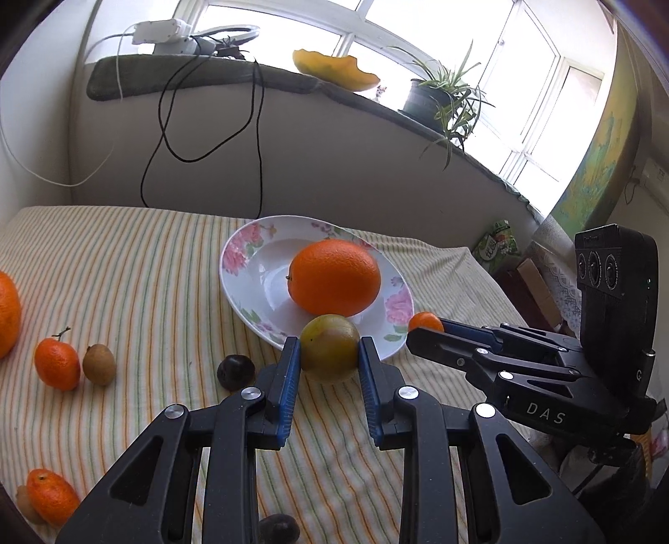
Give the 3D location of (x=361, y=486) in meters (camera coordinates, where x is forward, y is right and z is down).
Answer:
(0.124, 0.021, 0.132)

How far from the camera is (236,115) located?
346 millimetres

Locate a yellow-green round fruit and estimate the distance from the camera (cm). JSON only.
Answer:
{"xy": [330, 351], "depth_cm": 11.3}

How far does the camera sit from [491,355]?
0.113m

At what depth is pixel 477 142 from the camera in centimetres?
137.8

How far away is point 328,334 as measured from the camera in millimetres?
116

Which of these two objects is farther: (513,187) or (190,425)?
(513,187)

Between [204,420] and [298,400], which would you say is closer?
[204,420]

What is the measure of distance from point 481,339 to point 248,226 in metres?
0.218

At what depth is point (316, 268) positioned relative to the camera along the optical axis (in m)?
0.189

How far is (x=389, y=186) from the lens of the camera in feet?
1.818

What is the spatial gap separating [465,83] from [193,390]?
2.556ft

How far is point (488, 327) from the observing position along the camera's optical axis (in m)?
0.156

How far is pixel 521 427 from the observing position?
197mm

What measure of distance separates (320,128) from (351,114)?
0.067m

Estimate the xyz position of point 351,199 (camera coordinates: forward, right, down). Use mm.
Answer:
(551, 48, -175)

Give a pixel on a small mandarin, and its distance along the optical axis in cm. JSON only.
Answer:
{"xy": [425, 322], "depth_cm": 15.8}

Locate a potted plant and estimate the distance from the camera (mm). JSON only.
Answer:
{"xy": [439, 96], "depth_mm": 409}

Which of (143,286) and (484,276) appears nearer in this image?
(143,286)

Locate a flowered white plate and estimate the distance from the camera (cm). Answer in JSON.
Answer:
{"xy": [240, 268], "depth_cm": 20.5}

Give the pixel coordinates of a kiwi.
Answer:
[98, 364]

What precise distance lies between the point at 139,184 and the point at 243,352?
409 millimetres
